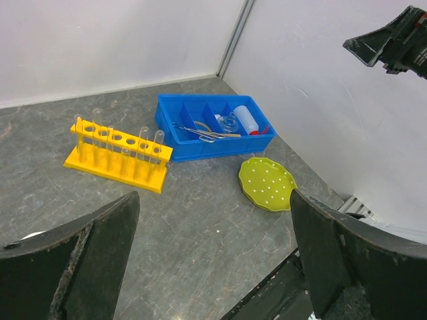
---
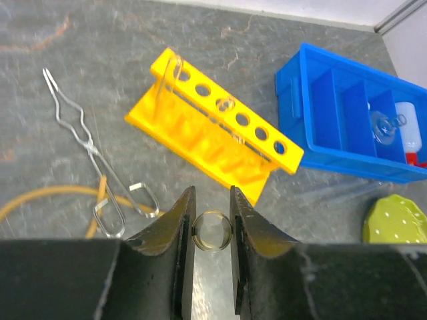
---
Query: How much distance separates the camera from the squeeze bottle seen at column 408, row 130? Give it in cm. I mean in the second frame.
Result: roughly 53.7 centimeters
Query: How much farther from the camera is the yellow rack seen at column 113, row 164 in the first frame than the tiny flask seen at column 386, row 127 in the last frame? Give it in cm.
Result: 14.7 centimeters
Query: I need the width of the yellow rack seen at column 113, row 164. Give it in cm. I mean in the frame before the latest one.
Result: roughly 11.8 centimeters
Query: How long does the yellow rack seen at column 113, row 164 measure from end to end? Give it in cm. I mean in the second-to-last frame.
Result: roughly 21.6 centimeters
